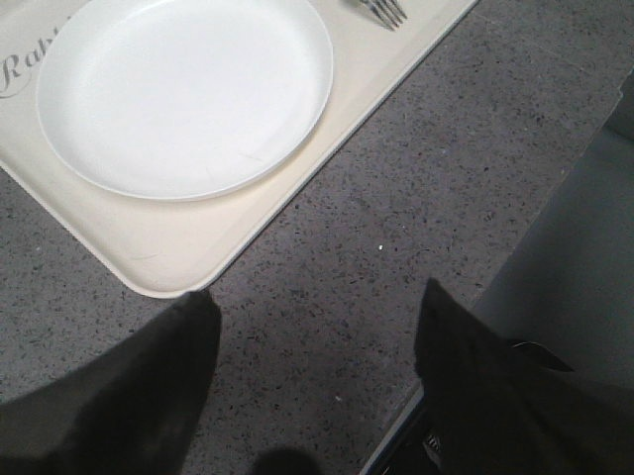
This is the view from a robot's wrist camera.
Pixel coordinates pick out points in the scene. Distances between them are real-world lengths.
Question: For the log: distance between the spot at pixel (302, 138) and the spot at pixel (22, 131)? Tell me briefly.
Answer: Straight line: 7.1 inches.

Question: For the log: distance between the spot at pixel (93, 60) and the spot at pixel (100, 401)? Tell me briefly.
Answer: Straight line: 12.4 inches.

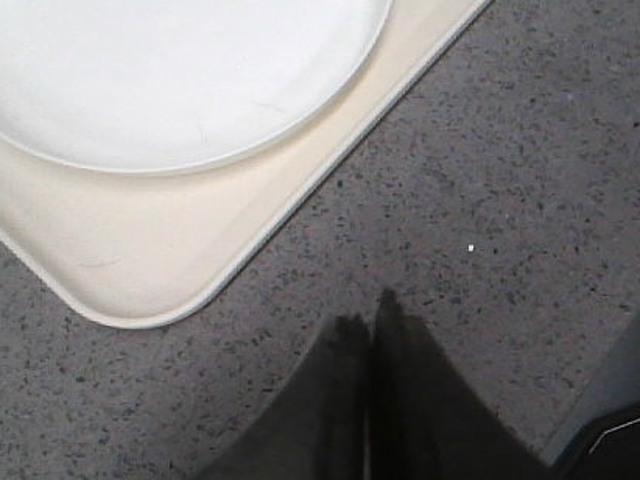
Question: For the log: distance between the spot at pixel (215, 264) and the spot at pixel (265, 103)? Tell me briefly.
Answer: Straight line: 2.6 inches.

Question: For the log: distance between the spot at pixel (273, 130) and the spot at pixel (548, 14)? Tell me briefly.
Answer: Straight line: 4.8 inches.

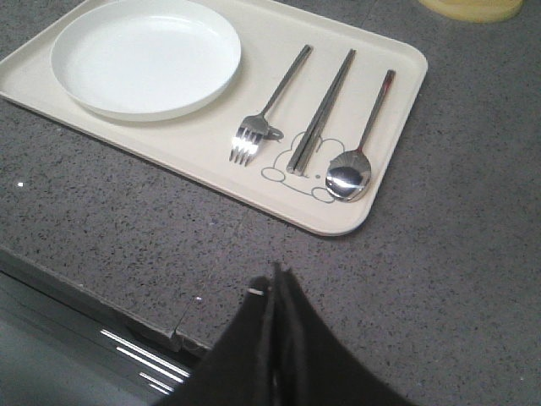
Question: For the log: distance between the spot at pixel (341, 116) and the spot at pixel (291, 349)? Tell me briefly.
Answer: Straight line: 13.8 inches.

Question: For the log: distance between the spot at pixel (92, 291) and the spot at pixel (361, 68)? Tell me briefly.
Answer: Straight line: 13.3 inches.

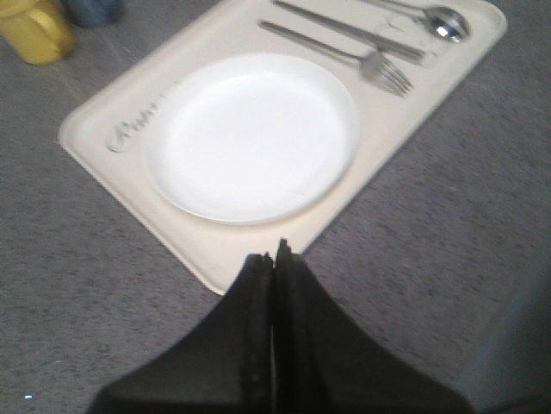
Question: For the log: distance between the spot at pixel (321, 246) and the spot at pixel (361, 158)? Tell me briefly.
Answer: Straight line: 3.3 inches.

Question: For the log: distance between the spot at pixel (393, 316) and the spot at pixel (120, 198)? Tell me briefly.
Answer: Straight line: 8.9 inches.

